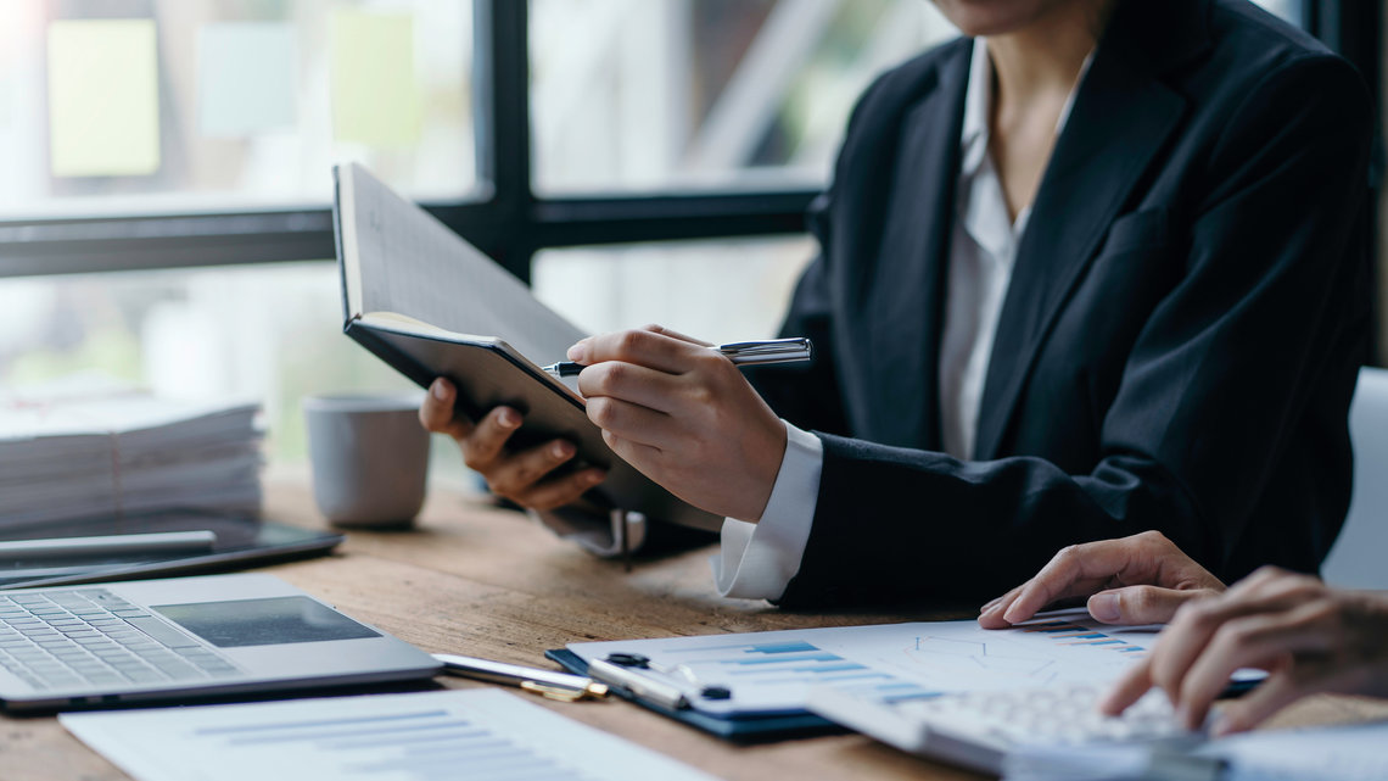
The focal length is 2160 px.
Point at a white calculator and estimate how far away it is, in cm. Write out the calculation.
Position in the image: (1003, 721)
Edges: (810, 708), (1203, 735)
Apparent size = sqrt((1203 - 810)**2 + (735 - 708)**2) = 394 px
True size ~ 20.6 cm
Distance from the camera = focal length * true size / apparent size = 2160 * 20.6 / 394 = 112.9 cm
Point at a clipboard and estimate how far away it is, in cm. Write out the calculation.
Position in the image: (720, 720)
Edges: (544, 653), (846, 731)
Apparent size = sqrt((846 - 544)**2 + (731 - 653)**2) = 312 px
True size ~ 17.2 cm
Distance from the camera = focal length * true size / apparent size = 2160 * 17.2 / 312 = 119.1 cm
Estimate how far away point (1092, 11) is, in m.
1.79
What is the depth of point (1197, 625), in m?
1.12
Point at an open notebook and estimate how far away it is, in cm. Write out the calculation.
Position in the image: (473, 334)
Edges: (334, 204), (716, 528)
Apparent size = sqrt((716 - 334)**2 + (528 - 204)**2) = 501 px
True size ~ 35.6 cm
Distance from the camera = focal length * true size / apparent size = 2160 * 35.6 / 501 = 153.5 cm
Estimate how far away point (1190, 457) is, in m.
1.52
